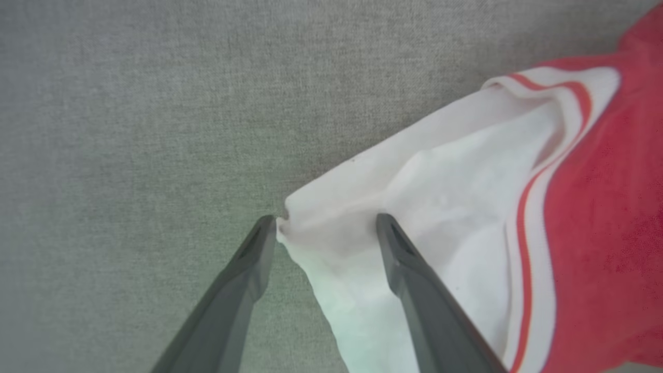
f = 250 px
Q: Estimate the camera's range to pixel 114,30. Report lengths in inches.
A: I'd estimate 4.4 inches.
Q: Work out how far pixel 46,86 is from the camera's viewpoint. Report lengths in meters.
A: 0.114 meters from the camera.
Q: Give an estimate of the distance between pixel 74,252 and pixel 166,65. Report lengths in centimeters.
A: About 10.4 centimeters.
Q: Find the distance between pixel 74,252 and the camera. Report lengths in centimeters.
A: Depth: 12.2 centimeters.
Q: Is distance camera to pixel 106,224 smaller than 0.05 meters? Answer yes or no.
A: no
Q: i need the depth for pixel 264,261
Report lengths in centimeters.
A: The depth is 8.4 centimeters.
